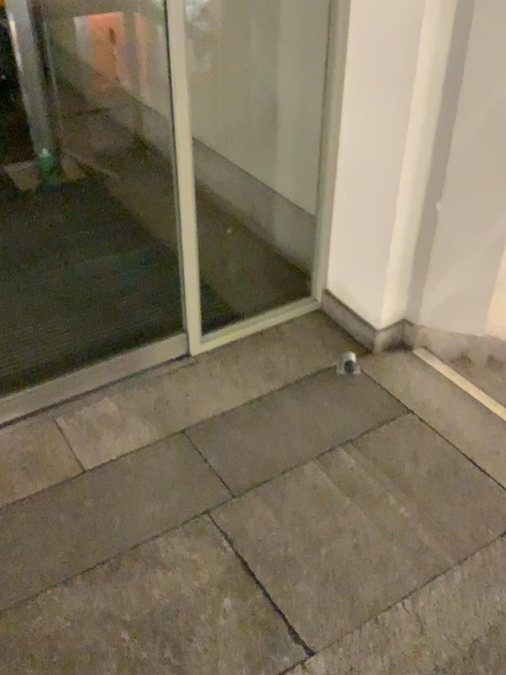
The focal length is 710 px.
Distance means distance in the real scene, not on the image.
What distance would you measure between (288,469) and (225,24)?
2218mm

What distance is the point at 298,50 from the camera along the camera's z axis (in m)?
2.93

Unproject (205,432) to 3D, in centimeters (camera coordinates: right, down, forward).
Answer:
(-16, 33, 248)

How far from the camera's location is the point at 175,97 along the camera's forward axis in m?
2.29

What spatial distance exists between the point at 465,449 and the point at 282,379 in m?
0.71

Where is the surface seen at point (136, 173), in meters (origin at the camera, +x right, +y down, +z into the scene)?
(-0.70, -0.98, 4.24)

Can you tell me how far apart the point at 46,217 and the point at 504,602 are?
291cm

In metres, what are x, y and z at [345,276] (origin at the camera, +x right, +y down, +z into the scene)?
(0.38, -0.25, 2.87)

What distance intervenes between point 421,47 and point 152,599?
1.87 metres

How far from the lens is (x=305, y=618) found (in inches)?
75.5

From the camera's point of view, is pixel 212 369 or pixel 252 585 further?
pixel 212 369

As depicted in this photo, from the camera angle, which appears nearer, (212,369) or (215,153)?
(212,369)

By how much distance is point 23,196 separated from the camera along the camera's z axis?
3.98m

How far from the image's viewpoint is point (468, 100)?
94.4 inches

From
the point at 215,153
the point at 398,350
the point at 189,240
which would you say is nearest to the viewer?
the point at 189,240

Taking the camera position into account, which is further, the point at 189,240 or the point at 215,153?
the point at 215,153

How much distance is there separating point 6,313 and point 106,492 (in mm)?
1164

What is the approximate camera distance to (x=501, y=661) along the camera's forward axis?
1822 mm

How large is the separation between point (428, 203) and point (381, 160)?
0.25 metres

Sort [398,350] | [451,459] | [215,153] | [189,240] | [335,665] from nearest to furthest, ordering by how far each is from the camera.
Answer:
[335,665]
[451,459]
[189,240]
[398,350]
[215,153]

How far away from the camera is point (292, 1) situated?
2856 mm

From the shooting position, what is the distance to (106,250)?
3489 millimetres

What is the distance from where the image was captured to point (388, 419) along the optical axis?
2544 mm
